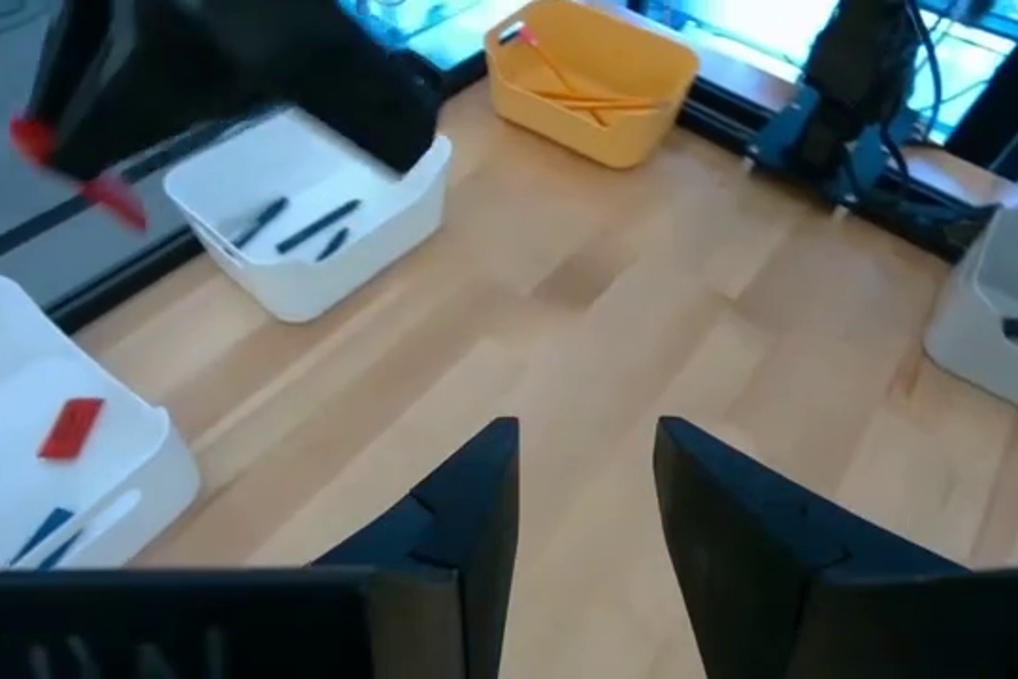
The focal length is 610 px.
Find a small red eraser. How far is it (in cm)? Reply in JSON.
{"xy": [80, 412], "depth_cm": 42.5}
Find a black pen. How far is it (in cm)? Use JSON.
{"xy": [289, 244], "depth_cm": 53.6}
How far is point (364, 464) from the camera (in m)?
0.430
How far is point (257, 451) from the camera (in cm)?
43.0
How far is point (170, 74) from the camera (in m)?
0.189
